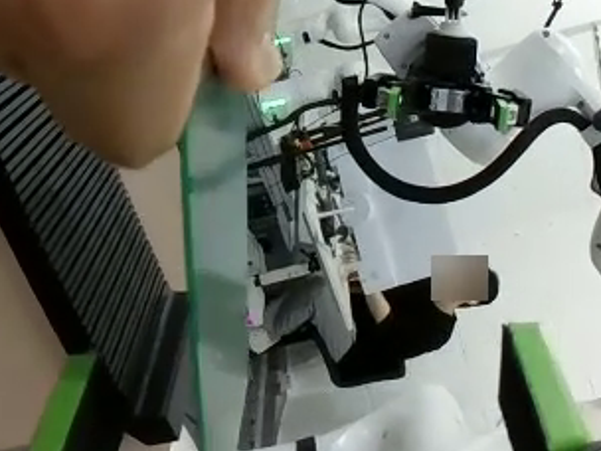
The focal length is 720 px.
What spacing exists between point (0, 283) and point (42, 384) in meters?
0.07

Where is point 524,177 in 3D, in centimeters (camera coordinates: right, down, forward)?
(150.3, -30.6, 463.3)

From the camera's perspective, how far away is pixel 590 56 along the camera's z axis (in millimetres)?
4125

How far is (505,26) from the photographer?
4.05m

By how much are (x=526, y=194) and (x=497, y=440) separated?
4119mm

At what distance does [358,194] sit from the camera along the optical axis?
2.60 meters

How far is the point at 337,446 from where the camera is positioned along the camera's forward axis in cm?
86.1

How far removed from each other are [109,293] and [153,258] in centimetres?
12.1

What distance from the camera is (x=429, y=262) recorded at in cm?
266.8

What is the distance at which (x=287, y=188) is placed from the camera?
2.47 meters

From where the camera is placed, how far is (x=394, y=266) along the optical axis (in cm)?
264.9

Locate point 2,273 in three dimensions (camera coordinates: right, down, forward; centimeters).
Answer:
(-19.5, 3.5, 44.3)

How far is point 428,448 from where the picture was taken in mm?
804

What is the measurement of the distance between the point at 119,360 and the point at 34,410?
10.7cm
